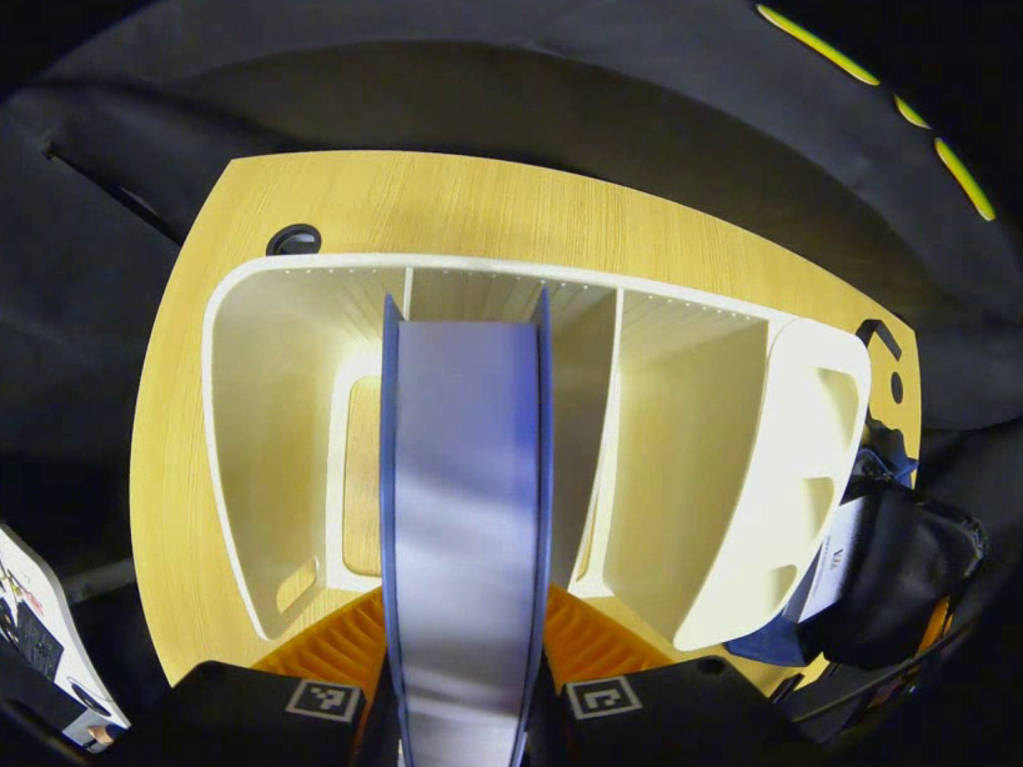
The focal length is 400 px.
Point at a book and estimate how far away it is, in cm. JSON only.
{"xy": [464, 552], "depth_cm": 10.0}
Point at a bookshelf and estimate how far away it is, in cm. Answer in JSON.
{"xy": [763, 464], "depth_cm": 14.3}
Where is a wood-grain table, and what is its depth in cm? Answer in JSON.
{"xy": [464, 206], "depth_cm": 31.1}
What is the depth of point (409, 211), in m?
0.310
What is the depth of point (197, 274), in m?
0.296
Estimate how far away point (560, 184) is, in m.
0.314
